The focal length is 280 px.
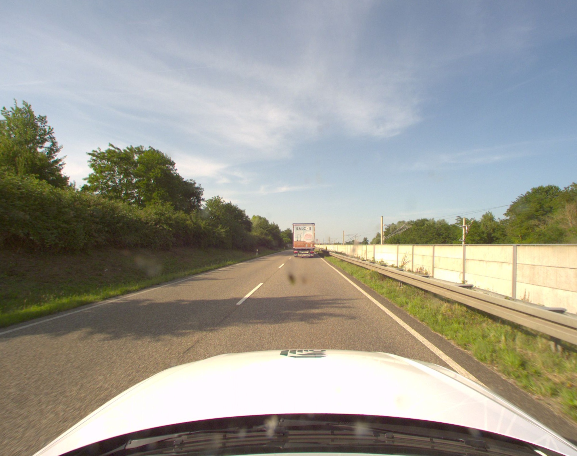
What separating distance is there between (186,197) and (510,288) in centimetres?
5050

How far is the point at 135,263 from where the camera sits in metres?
16.3

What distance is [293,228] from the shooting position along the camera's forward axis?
105ft

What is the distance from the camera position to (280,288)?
10.1 meters

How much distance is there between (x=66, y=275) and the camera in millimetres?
11380

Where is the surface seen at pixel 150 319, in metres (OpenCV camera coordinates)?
(-2.91, 1.92, 5.91)

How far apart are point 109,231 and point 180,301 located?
497 inches

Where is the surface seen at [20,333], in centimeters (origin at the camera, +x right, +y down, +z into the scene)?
(-492, 192, 523)

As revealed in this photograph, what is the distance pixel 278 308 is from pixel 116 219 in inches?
624

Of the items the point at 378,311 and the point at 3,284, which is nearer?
the point at 378,311

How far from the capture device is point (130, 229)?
65.0 feet

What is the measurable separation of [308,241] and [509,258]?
1930cm

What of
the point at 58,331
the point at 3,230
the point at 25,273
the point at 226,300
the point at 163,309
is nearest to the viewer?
the point at 58,331

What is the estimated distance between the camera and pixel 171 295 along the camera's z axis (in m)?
8.92

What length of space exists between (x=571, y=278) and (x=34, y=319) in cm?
1900

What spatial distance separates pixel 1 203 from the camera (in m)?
11.8

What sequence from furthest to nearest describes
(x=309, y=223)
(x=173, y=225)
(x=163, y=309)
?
(x=309, y=223) > (x=173, y=225) > (x=163, y=309)

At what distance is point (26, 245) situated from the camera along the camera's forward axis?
12.4 m

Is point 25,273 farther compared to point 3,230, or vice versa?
point 3,230

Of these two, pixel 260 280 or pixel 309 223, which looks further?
pixel 309 223

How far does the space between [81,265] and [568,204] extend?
8799 centimetres

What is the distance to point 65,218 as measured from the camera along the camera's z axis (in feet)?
44.5

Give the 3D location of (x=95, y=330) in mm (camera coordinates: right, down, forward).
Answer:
(-3582, 1880, 5239)
